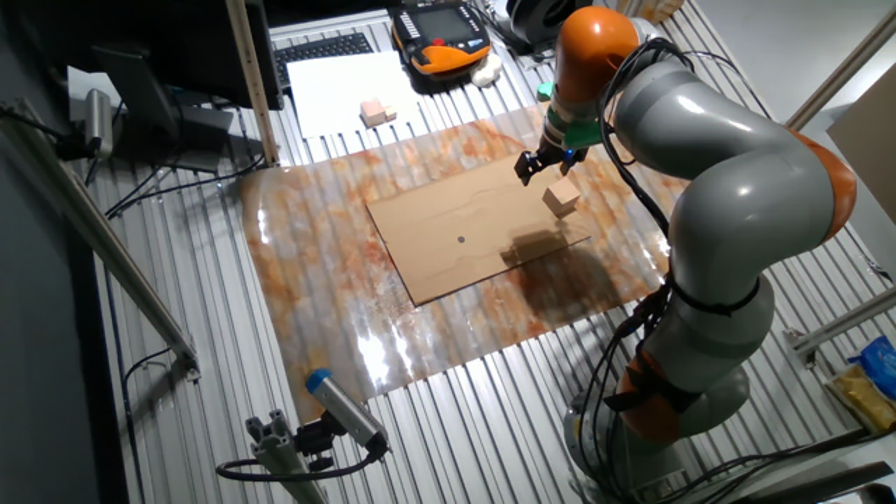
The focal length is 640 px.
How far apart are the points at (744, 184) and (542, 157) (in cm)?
56.4
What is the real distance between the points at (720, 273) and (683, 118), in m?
0.21
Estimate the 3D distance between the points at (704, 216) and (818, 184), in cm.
12.8
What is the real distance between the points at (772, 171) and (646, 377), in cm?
36.5
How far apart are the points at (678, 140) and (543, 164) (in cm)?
44.8
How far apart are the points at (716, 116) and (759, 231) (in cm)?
18.7
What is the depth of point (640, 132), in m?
0.86
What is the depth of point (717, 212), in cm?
71.1
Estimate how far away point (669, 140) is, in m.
0.83
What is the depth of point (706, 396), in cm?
92.3
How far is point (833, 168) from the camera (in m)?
0.73
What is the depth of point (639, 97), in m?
0.87
